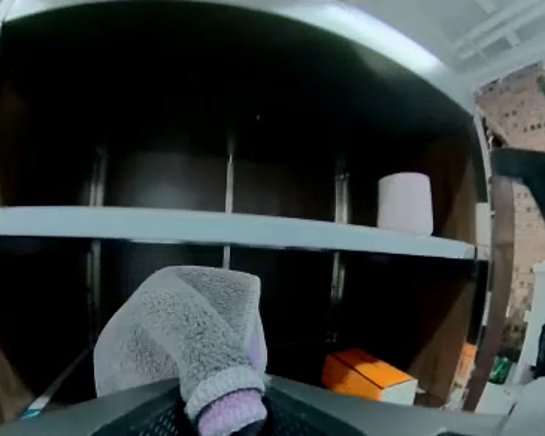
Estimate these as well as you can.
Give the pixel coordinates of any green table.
This photo doesn't show any green table.

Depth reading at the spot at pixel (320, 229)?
Approx. 224mm

